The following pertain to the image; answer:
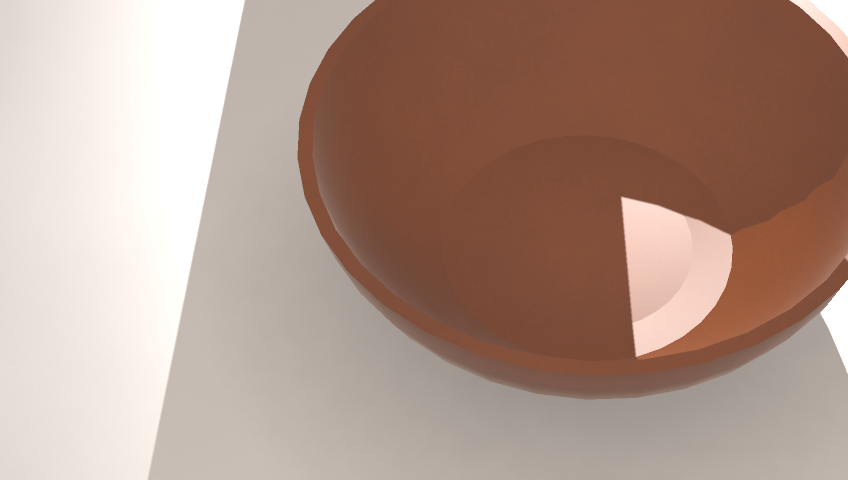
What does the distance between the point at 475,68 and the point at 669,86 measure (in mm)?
44

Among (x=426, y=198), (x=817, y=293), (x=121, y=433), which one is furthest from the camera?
(x=426, y=198)

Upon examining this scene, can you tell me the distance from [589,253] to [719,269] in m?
0.03

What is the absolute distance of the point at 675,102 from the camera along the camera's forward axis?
1.190 ft

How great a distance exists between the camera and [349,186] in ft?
1.10

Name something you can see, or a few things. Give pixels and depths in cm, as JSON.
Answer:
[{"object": "bowl", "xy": [585, 182], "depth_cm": 35.9}]

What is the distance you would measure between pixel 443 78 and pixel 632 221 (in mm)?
53

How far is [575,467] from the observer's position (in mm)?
319

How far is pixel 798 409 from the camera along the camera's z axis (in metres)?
0.33

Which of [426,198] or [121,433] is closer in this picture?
[121,433]

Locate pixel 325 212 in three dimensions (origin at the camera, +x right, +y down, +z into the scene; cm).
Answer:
(-1.9, -0.5, 30.9)

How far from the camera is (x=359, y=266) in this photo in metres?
0.30

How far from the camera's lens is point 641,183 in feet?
1.18

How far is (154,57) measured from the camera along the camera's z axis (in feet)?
1.30

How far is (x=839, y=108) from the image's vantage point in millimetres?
332

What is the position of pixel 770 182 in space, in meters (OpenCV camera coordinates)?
(0.075, -0.012, 0.346)

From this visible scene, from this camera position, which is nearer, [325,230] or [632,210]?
[325,230]

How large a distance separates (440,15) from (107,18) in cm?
9.7
